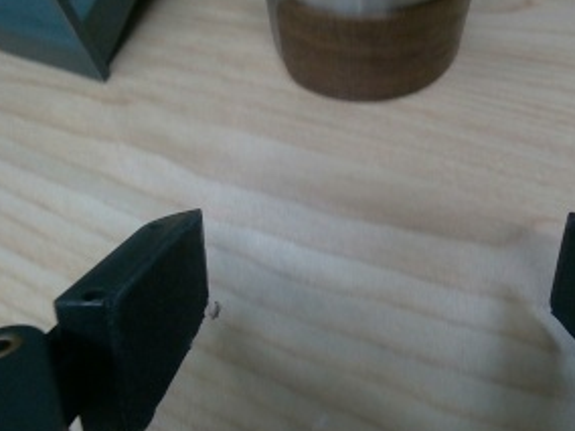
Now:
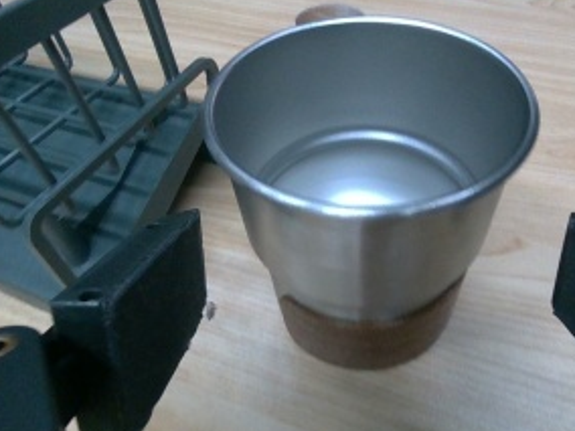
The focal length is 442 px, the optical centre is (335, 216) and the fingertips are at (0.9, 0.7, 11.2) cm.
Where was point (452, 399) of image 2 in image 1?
[453, 124]
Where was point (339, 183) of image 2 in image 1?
out of view
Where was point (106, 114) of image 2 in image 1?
out of view
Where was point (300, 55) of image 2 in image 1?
out of view
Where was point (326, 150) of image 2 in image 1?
out of view
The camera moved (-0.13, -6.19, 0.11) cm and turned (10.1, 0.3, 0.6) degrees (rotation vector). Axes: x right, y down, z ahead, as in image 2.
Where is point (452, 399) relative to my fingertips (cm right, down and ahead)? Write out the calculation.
Same point in image 1: (453, 124)
Lens distortion: small
With the camera's turn undone = (453, 124) rotated by (-10.1, -0.3, -0.6) degrees = (448, 202)
Disparity in y = 202 - 399 = -197 px
Pixels from centre = 202 - 216 = -14 px
Depth = (focal length * move down - pixels from centre * move ahead) / disparity = (442 * (-6.19) - (-14) * 0.11) / (-197) = (-2735.98 - (-1.54)) / (-197) = -2734.44 / (-197) = 13.9 cm
Right of the camera = (x - centre x) * depth / focal length = (452 - 335) * 13.9 / 442 = 3.7 cm
Down from the camera = (y - centre y) * depth / focal length = (399 - 216) * 13.9 / 442 = 5.8 cm
Offset = (right, down, depth) - fingertips = (3.7, 5.8, 13.9) - (0.9, 0.7, 11.2) = (2.8, 5.1, 2.7) cm
Would the fingertips close on that exact spot? no
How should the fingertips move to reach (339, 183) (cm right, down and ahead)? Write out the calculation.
Same point in image 1: out of view, so can't triangulate
Depth by eye ~ 14.3 cm
Right of the camera = (x - centre x) * depth / focal length = (339 - 335) * 14.3 / 442 = 0.1 cm
Down from the camera = (y - centre y) * depth / focal length = (183 - 216) * 14.3 / 442 = -1.1 cm
Offset = (right, down, depth) - fingertips = (0.1, -1.1, 14.3) - (0.9, 0.7, 11.2) = (-0.8, -1.8, 3.1) cm
Would the fingertips close on that exact spot? no
